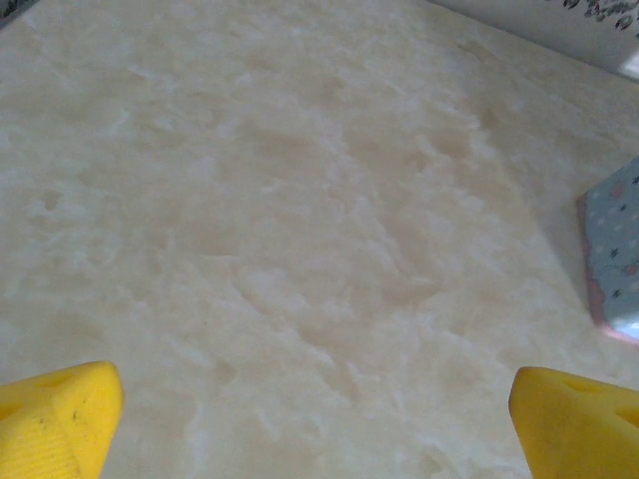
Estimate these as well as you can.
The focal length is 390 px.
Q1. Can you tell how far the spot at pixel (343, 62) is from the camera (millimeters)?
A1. approx. 349 millimeters

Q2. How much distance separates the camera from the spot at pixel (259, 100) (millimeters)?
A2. approx. 307 millimeters

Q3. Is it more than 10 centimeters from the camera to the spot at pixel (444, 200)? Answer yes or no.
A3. yes

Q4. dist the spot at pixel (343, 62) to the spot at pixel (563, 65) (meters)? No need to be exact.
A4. approx. 0.26 meters

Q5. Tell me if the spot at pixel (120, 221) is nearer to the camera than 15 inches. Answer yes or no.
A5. yes

